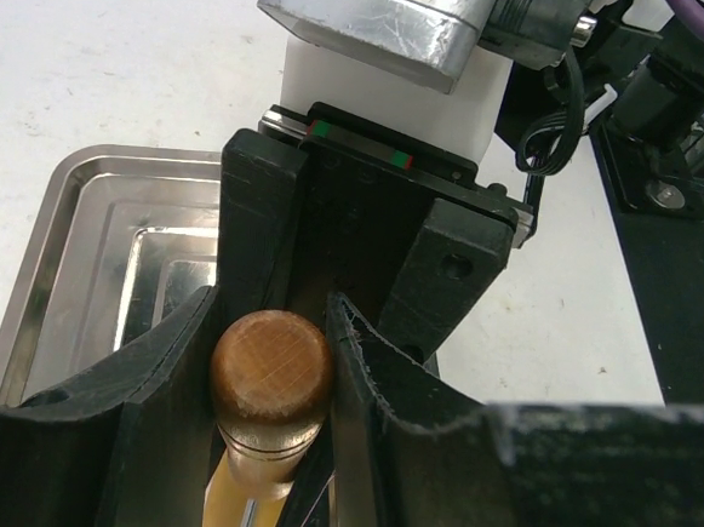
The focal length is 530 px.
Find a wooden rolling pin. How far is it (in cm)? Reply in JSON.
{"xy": [272, 372], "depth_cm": 10.7}
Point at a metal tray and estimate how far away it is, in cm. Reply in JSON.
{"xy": [122, 245], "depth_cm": 35.5}
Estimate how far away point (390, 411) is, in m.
0.07
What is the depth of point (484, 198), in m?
0.13
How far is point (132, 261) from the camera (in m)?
0.35
